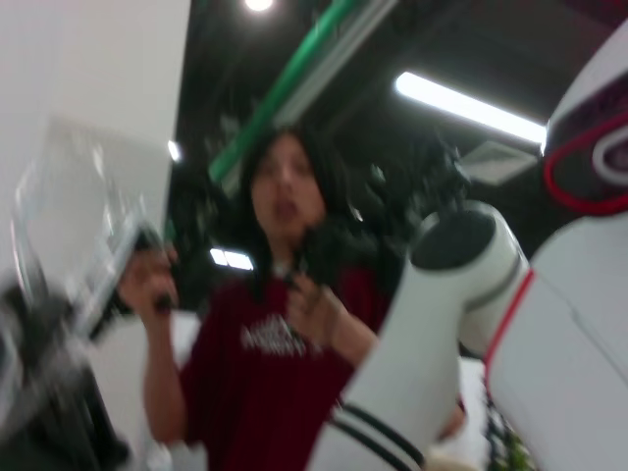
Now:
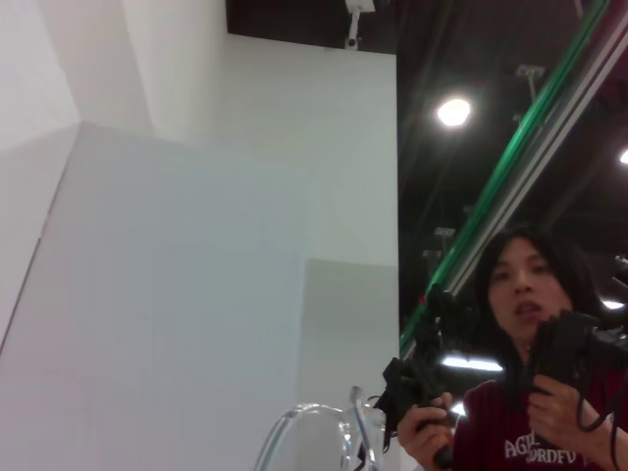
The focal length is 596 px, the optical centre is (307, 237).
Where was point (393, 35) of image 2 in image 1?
out of view
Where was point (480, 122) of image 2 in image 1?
[281, 12]
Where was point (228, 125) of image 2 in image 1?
out of view
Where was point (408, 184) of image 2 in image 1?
[199, 64]
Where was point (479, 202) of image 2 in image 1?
[266, 97]
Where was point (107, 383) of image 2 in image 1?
out of view
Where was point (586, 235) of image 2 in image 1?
[355, 147]
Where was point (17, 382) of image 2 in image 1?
out of view
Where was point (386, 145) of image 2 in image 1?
[177, 12]
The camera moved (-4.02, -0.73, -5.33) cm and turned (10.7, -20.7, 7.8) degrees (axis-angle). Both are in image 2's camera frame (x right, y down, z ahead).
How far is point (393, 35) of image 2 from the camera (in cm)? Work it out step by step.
In image 1: out of view, so can't triangulate
Depth ≈ 280.9 cm
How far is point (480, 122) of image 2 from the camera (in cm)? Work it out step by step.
In image 1: (281, 12)
Lens distortion: small
Without the rotation = (281, 12) rotated by (-10.7, 20.7, -7.8) degrees = (475, 117)
Shift in x = 475 - 480 = -5 px, too small to triangulate
Depth ≈ 427.2 cm
